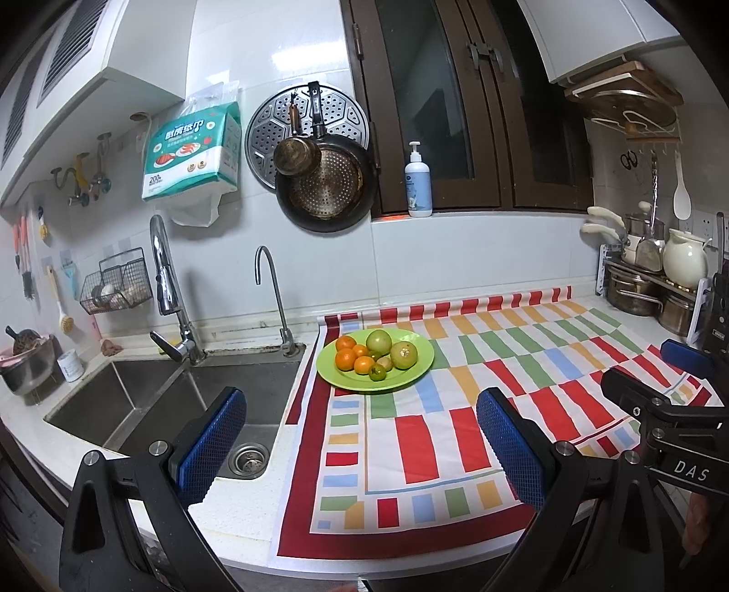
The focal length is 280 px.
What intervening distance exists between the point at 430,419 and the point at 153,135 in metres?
0.86

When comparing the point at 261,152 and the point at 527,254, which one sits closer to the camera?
the point at 261,152

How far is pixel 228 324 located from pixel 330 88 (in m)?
0.67

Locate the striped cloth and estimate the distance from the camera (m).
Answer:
[460, 401], 0.391 m

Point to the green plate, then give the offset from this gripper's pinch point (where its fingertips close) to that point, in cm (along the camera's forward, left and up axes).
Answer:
[412, 370], offset (33.4, -8.8, -6.9)

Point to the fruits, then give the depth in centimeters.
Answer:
[374, 353], 51.8 centimeters

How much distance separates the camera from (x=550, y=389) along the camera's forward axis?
36.5 centimetres

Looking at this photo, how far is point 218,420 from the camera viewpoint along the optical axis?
0.08 m

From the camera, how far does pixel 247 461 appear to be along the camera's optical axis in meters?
0.32

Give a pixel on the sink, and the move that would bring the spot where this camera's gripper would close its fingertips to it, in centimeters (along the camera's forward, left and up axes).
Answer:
(182, 401), offset (35.6, 38.3, -16.1)

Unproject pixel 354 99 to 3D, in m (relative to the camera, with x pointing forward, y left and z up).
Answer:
(0.511, 0.016, 0.482)

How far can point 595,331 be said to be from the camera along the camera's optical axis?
0.49 metres

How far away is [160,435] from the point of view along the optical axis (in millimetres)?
383

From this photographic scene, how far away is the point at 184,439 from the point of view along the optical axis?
0.07m

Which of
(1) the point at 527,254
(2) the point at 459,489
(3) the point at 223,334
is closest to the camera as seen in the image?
(2) the point at 459,489

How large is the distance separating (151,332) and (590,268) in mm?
1262

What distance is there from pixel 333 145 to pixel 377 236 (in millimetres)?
235

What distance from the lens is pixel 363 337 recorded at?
0.60 meters

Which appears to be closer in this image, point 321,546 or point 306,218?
point 321,546

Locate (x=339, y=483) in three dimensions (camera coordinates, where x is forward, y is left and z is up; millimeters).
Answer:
(282, 25, -204)

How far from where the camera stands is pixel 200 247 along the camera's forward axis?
0.64 meters
